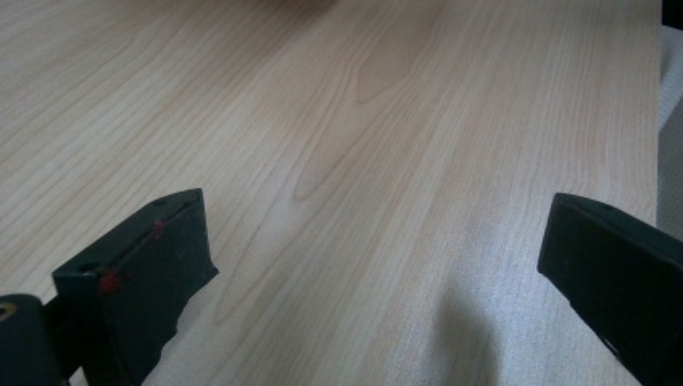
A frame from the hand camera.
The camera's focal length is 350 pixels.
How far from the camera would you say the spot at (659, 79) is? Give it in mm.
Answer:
Roughly 174 mm
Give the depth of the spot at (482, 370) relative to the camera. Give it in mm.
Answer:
Roughly 105 mm
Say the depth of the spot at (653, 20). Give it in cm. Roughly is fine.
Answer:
Roughly 20 cm
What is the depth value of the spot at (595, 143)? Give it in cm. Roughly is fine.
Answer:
Roughly 15 cm
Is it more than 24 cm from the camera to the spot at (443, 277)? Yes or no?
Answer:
No
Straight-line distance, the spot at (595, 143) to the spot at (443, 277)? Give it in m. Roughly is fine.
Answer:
Roughly 0.10 m
